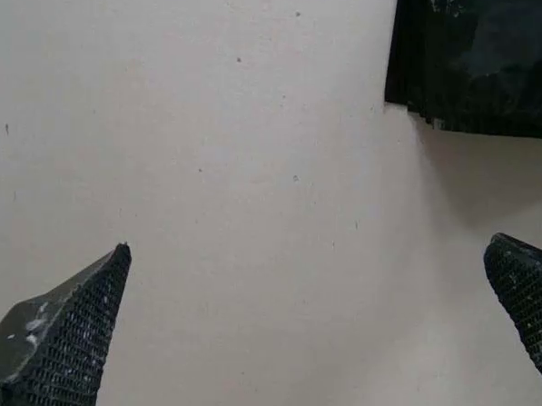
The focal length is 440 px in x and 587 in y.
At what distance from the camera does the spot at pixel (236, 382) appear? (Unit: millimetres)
573
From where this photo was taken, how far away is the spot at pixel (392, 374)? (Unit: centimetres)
56.8
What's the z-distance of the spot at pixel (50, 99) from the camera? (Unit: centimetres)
49.7
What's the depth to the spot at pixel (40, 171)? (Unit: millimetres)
515
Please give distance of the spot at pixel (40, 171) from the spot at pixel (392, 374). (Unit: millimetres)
468
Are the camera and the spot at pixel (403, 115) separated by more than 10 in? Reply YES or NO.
YES
